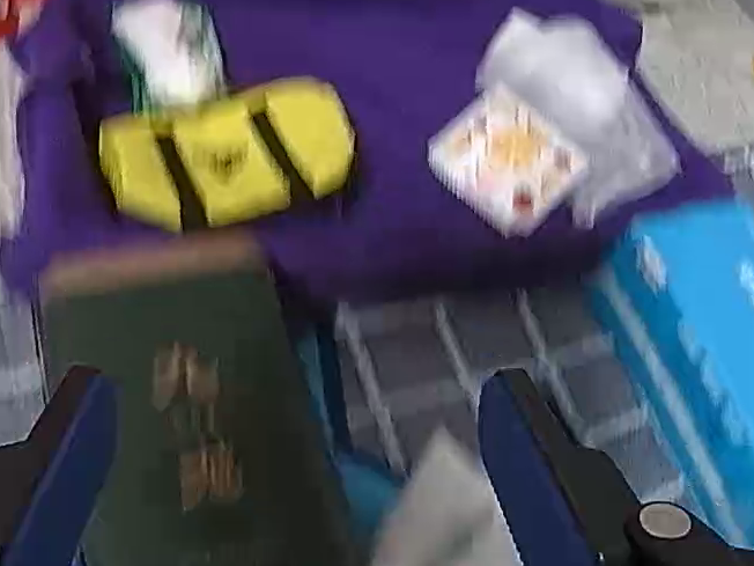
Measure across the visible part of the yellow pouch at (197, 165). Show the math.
Real size: about 10.9 cm
Edges: (109, 185), (352, 131)
Size in the image = sqrt((352 - 109)^2 + (185 - 131)^2) = 249 px
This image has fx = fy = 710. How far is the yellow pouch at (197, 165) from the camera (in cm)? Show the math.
Distance = focal length * real size / size in the image = 710 * 10.9 / 249 = 31.1 cm
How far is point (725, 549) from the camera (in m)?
0.065
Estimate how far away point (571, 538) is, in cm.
7.4
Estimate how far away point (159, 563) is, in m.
0.174
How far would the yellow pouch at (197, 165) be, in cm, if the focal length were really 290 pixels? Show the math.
Distance = focal length * real size / size in the image = 290 * 10.9 / 249 = 12.7 cm
